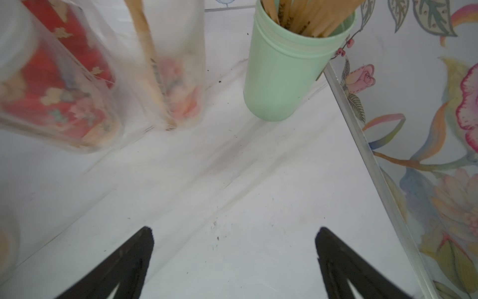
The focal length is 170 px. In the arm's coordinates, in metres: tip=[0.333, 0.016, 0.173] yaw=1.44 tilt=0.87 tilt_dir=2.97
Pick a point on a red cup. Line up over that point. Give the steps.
Red cup: pixel (51, 85)
Going straight down, the gripper lands at: (228, 227)
Offset right in the picture ≈ -0.178 m
Offset up in the picture ≈ 0.119 m
Picture right, in the arm's axes = (cos(yaw), sin(yaw)) = (cos(1.44), sin(1.44)) = (0.130, 0.991)
Picture up, in the arm's axes = (-sin(yaw), cos(yaw)) = (-0.991, 0.130)
Move = offset right · picture right + offset up · picture up = -0.178 · (0.130, 0.991) + 0.119 · (-0.991, 0.130) = (-0.141, -0.161) m
New position = tip + move = (0.333, 0.016) + (-0.141, -0.161) = (0.192, -0.145) m
Length of the move = √((-0.141)² + (-0.161)²) = 0.214 m
Already lined up (within 0.02 m)? 0.214 ≥ 0.02, so no
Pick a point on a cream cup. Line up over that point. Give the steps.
Cream cup: pixel (178, 85)
Going straight down, the gripper lands at: (228, 227)
Offset right in the picture ≈ -0.060 m
Offset up in the picture ≈ 0.133 m
Picture right, in the arm's axes = (cos(yaw), sin(yaw)) = (cos(1.44), sin(1.44)) = (0.130, 0.991)
Picture up, in the arm's axes = (-sin(yaw), cos(yaw)) = (-0.991, 0.130)
Move = offset right · picture right + offset up · picture up = -0.060 · (0.130, 0.991) + 0.133 · (-0.991, 0.130) = (-0.140, -0.042) m
New position = tip + move = (0.333, 0.016) + (-0.140, -0.042) = (0.193, -0.026) m
Length of the move = √((-0.140)² + (-0.042)²) = 0.146 m
Already lined up (within 0.02 m)? 0.146 ≥ 0.02, so no
